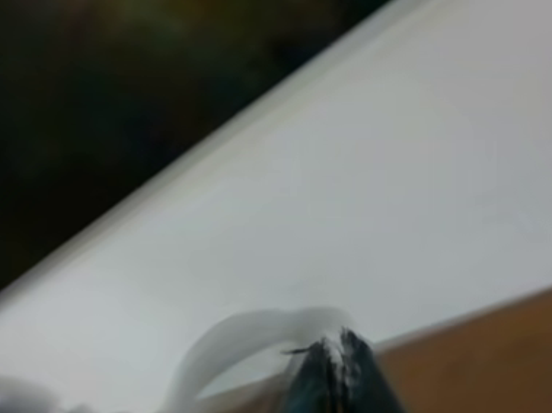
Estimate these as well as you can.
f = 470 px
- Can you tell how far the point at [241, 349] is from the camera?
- 84.4 centimeters
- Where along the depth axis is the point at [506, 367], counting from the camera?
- 50.6 centimeters
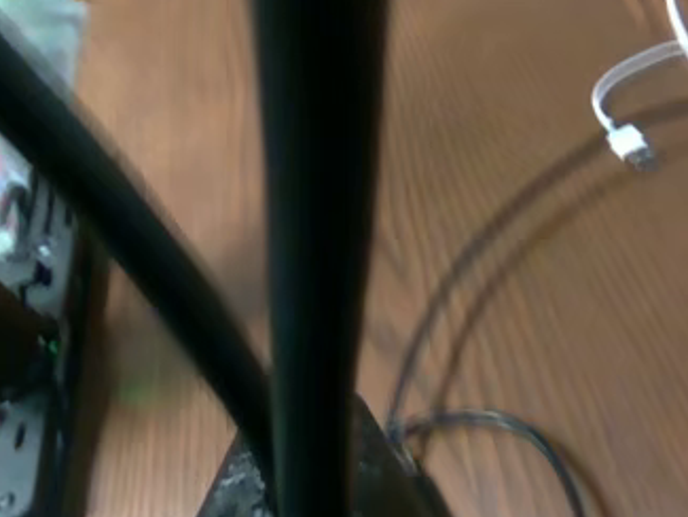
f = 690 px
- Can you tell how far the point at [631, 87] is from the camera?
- 39.2 centimeters
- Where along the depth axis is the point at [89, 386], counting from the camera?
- 40.0 centimeters
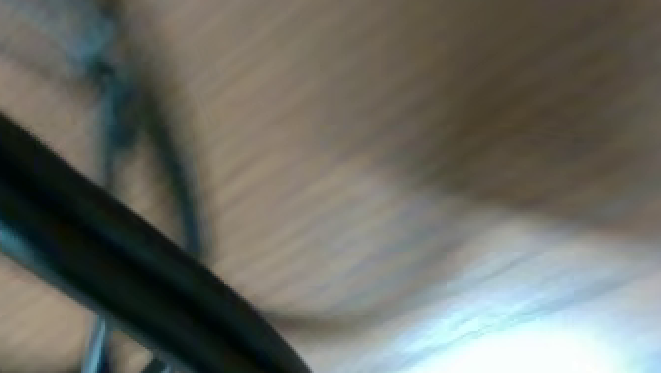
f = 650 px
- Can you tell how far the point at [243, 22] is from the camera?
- 16.9 centimeters
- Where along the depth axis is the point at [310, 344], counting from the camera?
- 17.1 centimeters
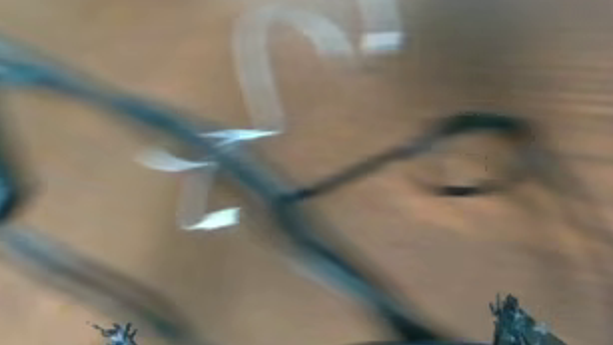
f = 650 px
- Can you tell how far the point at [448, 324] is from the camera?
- 34.0 centimeters
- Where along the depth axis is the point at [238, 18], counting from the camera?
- 70.8 centimeters
